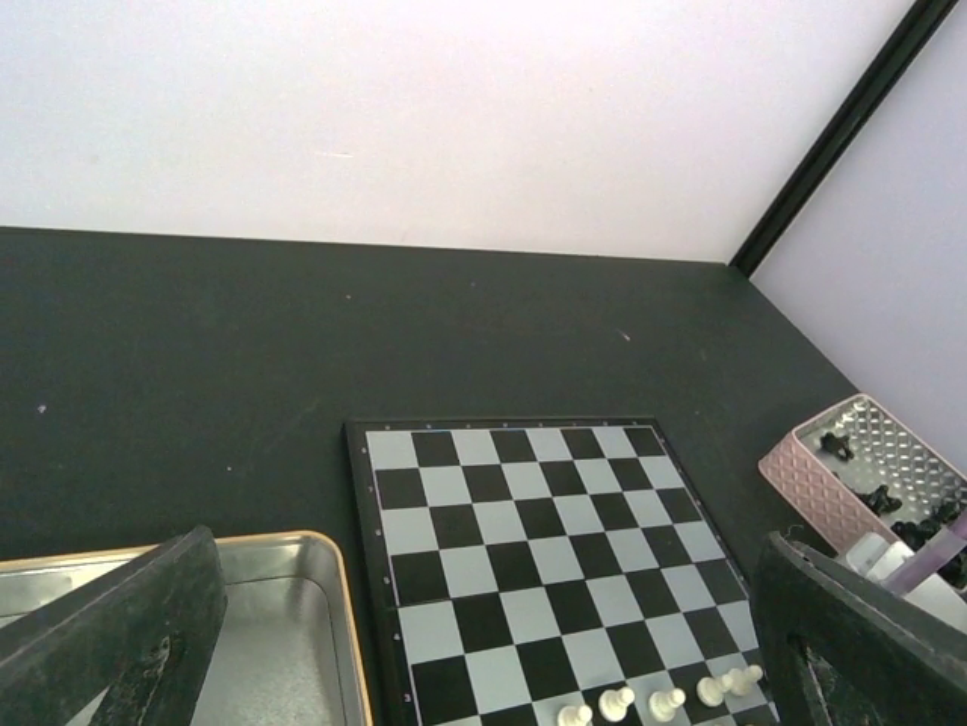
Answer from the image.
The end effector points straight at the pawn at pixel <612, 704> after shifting 0.068 m to the right and 0.238 m down.
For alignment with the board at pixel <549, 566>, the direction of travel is right.
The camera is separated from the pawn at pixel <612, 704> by 0.326 m.
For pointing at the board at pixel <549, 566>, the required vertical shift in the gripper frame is down.
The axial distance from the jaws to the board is 0.222 m.
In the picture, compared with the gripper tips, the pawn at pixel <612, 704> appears lower.
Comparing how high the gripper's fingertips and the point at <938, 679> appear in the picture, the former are higher.
